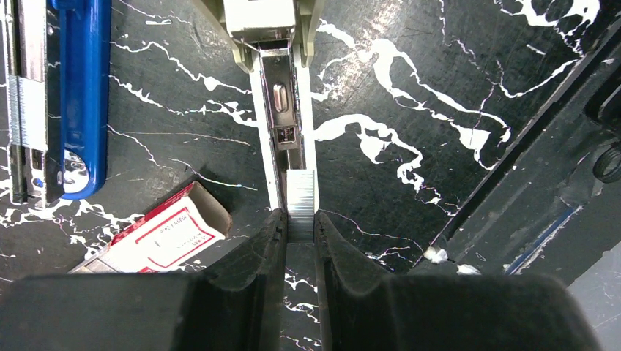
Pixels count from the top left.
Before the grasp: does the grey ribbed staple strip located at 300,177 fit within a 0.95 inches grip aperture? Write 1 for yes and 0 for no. 1
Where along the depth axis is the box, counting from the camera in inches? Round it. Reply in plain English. The z-distance from the camera to the box is 7 inches.
